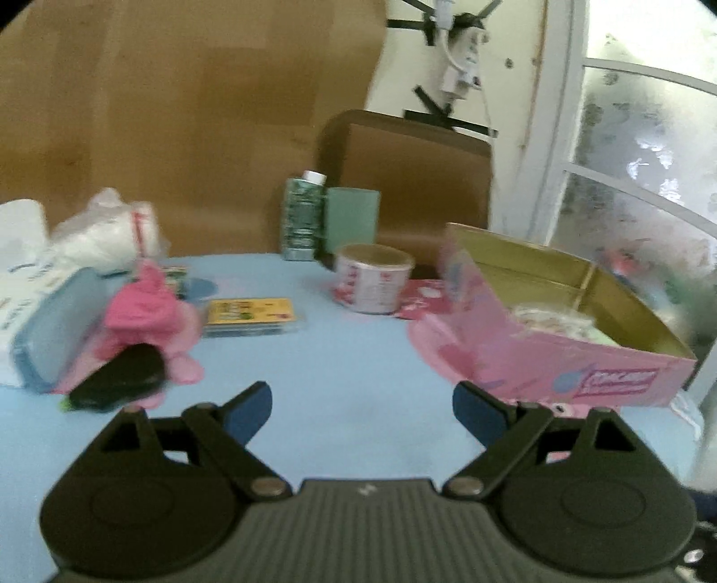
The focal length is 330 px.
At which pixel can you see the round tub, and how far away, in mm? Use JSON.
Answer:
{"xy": [372, 279], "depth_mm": 331}

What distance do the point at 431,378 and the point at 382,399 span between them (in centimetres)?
5.0

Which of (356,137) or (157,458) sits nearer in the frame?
(157,458)

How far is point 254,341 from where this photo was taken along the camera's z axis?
0.893 feet

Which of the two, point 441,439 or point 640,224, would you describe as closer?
point 441,439

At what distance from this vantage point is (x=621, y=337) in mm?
361

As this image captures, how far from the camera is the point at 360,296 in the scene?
340 millimetres

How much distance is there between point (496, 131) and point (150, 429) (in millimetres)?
736

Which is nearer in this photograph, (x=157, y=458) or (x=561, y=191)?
(x=157, y=458)

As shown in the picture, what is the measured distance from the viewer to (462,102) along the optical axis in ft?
1.74

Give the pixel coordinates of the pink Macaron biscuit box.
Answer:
(555, 331)

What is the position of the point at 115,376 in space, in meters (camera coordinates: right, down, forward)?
(-0.177, 0.049, 0.181)

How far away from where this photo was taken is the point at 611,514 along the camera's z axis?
0.135ft

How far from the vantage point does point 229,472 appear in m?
0.06

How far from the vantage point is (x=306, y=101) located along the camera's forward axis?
42.7cm

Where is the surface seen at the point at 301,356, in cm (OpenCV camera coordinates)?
(-5.3, 4.1, 26.5)

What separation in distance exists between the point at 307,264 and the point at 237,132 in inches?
8.88

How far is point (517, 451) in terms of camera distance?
0.07 meters

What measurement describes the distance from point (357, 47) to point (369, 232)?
30.3cm
